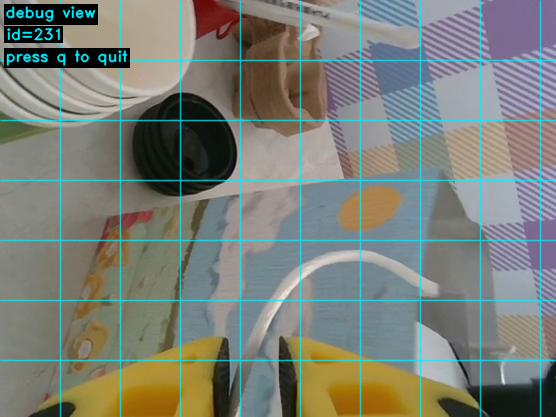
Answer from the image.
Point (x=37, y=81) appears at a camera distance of seven inches.
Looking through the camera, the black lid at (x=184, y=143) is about fifteen inches away.
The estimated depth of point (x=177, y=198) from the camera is sixteen inches.
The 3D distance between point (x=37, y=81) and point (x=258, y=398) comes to seven inches.
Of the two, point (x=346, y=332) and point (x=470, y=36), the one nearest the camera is point (x=346, y=332).
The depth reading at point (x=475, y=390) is eight inches.
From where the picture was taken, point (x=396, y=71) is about twenty-eight inches away.
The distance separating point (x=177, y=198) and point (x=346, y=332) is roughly eleven inches.
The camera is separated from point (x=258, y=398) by seven inches.
